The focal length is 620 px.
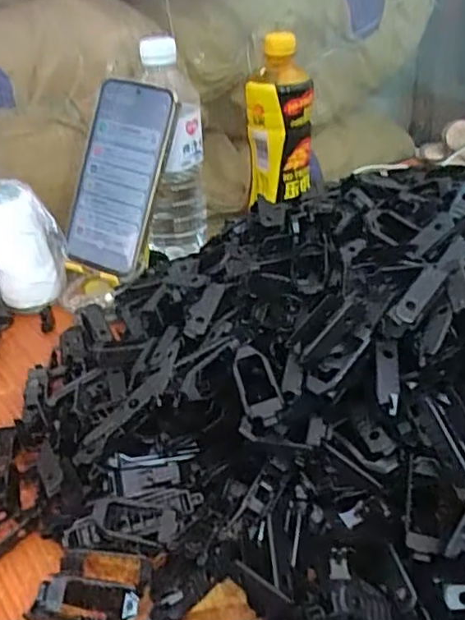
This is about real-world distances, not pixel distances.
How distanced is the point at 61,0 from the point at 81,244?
265 millimetres

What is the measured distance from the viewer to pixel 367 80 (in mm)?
875

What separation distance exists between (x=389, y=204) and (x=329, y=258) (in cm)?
6.6

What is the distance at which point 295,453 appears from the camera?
1.141 feet

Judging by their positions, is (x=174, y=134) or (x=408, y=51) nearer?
(x=174, y=134)

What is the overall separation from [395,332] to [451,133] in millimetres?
578

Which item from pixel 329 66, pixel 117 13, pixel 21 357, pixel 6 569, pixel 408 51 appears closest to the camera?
pixel 6 569

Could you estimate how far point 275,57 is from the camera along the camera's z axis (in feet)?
2.04

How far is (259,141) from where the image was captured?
0.65m

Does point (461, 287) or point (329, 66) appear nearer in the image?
point (461, 287)

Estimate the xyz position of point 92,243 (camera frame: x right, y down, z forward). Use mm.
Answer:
(-126, -60, 550)

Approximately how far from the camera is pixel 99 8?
2.132 ft

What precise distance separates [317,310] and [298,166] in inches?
13.14

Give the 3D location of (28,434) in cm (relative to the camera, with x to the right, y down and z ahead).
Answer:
(-14.0, 8.6, 41.9)

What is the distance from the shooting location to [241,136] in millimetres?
810

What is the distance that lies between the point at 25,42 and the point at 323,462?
0.49 m

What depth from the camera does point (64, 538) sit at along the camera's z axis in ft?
1.13

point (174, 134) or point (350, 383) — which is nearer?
point (350, 383)

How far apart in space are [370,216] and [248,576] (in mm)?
238

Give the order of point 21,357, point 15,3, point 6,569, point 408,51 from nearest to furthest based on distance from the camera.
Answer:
point 6,569 → point 21,357 → point 15,3 → point 408,51

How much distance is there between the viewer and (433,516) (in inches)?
13.26

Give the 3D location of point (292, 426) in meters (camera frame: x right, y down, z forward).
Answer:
(0.035, 0.067, 0.356)

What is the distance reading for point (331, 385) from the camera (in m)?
0.34
